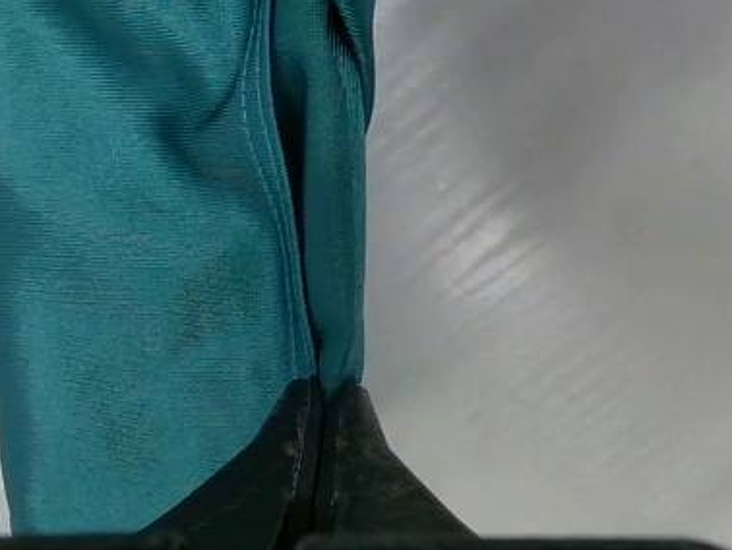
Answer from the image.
What's the distance from my viewpoint to point x=18, y=336 in millimetres? Answer: 161 mm
what depth is point x=169, y=97 at
I need it in millimetres. Answer: 154 mm
I want to know how far point x=78, y=394 is from the camera. I need it in millimetres. Answer: 165 mm
